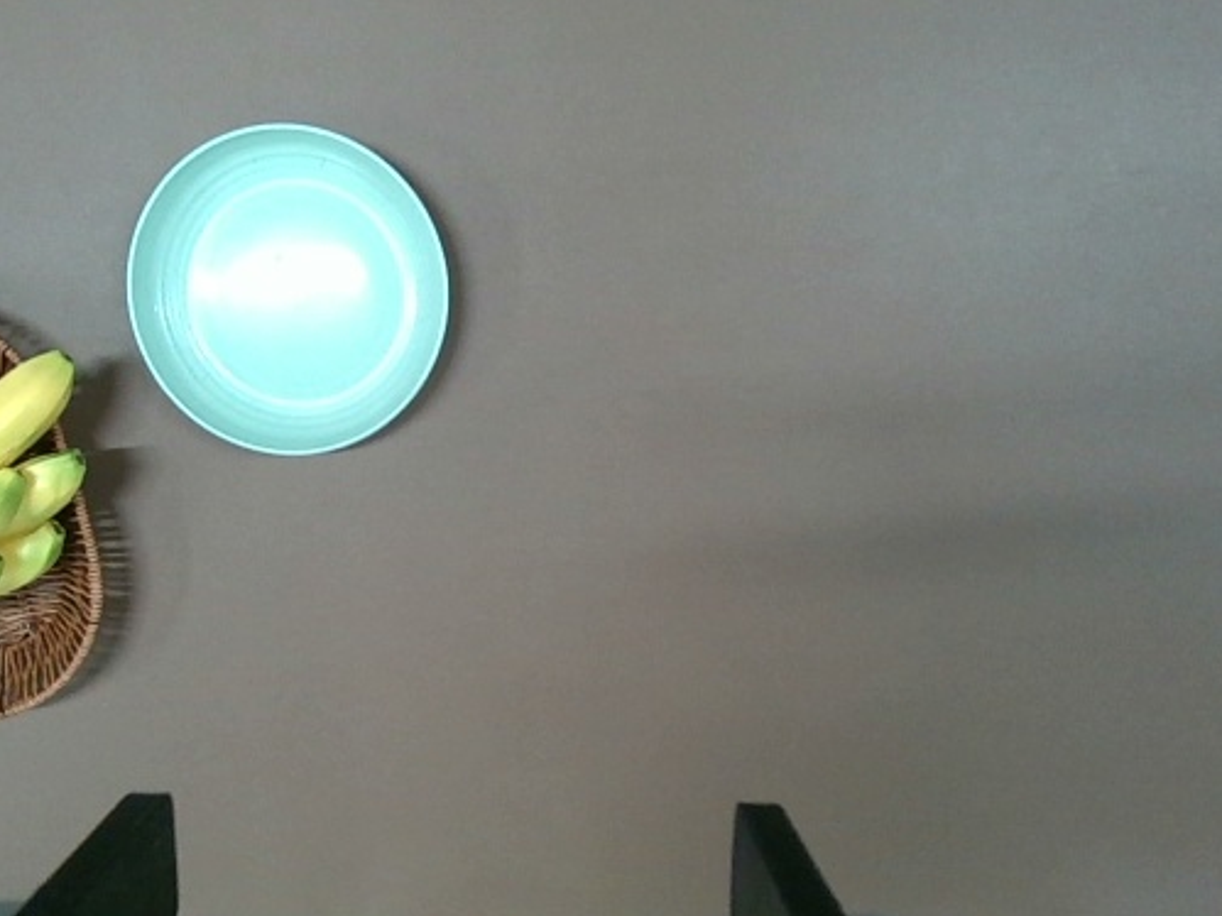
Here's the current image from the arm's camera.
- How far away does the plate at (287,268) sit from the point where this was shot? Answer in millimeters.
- about 591 mm
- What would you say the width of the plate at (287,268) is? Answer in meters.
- about 0.196 m
